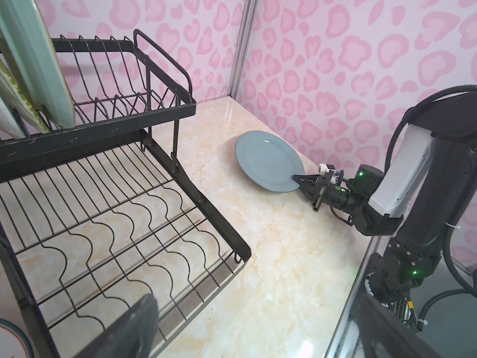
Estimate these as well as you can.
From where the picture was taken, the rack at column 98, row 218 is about 410 mm away.
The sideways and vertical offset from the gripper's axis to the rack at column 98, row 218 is 303 mm to the left and 149 mm down.
